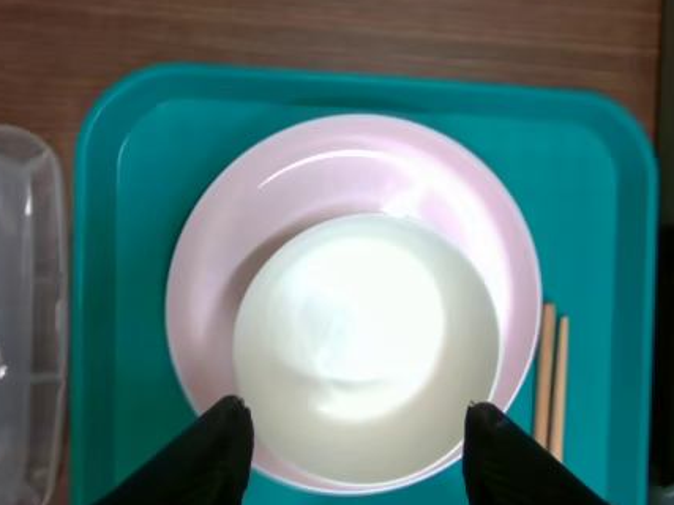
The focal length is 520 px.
- What's the distance between the gripper's fingertips and the teal tray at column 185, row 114? (Unit: mm) Digits only.
= 205
- What is the distance that the fingertips are from the white bowl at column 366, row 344? (Unit: mm) Digits only.
= 174
- How big is the gap between the gripper tips and the round pale plate at column 346, row 166? (Unit: mm) Digits only.
= 179
